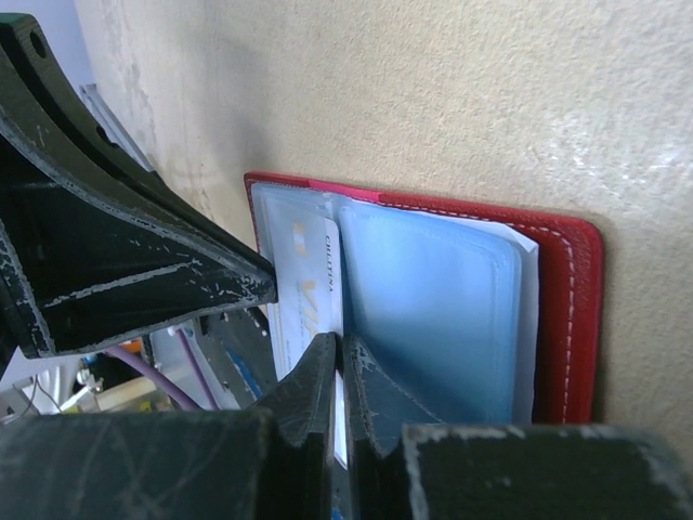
Input: need distance the spot at pixel column 520, row 185 to the spot at pixel column 279, row 239
a: 8.6 inches
b: 4.0 inches
Output: b: 4.0 inches
Input: Does the spot at pixel column 415, row 285 lie beyond 11 inches of the camera?
a: Yes
b: No
Output: b: No
Input: Depth to the spot at pixel column 279, row 239, please.
a: 13.0 inches
b: 6.8 inches
Output: b: 6.8 inches
Input: Of the two, the spot at pixel column 520, row 185 and the spot at pixel column 341, row 99, which is closest to the camera?
a: the spot at pixel column 520, row 185
b: the spot at pixel column 341, row 99
Output: a: the spot at pixel column 520, row 185
Input: How far does the spot at pixel column 222, row 353 sit from the spot at pixel column 415, row 285?
a: 10.0 inches
b: 6.7 inches
c: 22.4 inches
d: 15.0 inches
Output: a: 10.0 inches
Input: What's the camera's distance to the spot at pixel column 155, row 81?
a: 11.7 inches
b: 24.3 inches
Output: a: 11.7 inches
